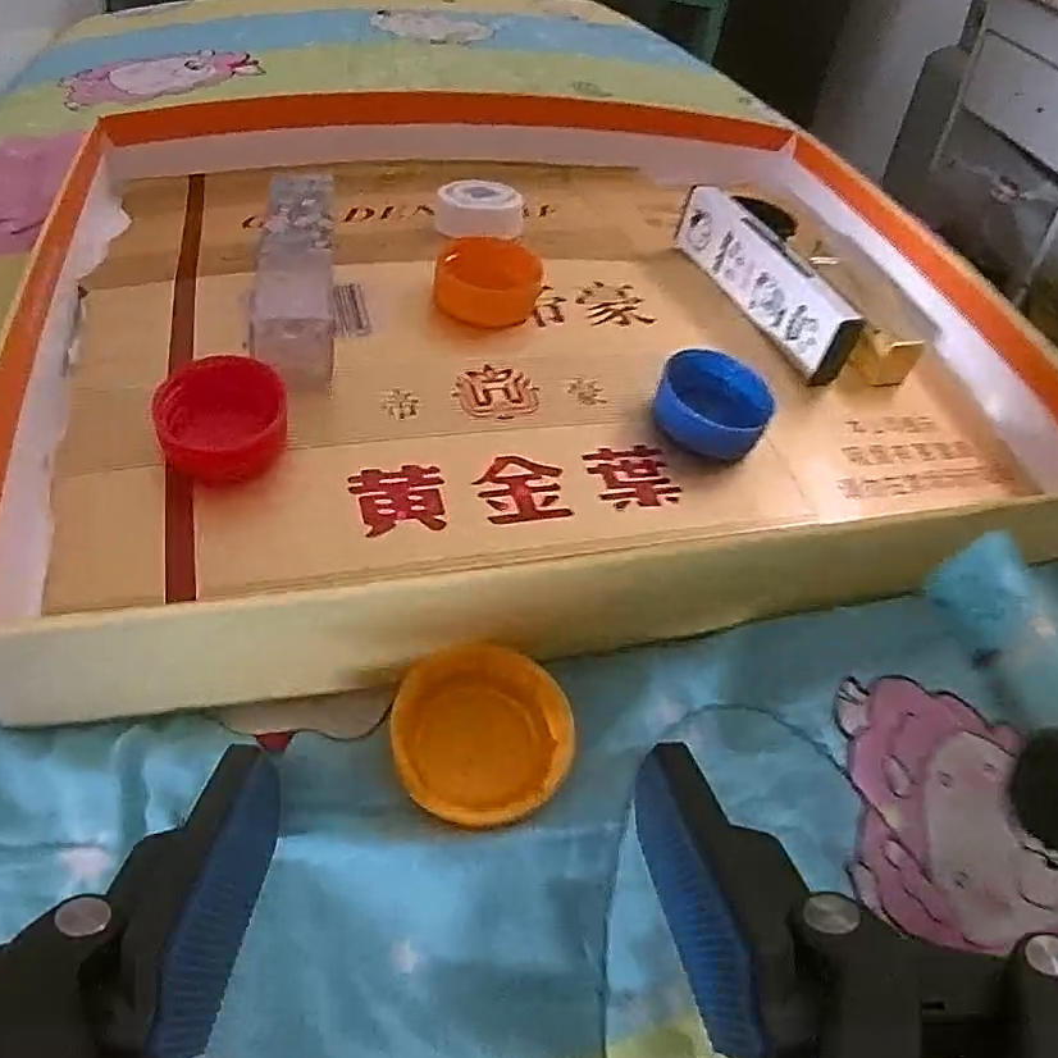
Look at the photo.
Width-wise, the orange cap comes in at 3.1 centimetres.
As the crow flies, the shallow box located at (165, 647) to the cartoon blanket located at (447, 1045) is 7.5 centimetres.
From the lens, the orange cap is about 13.3 centimetres away.
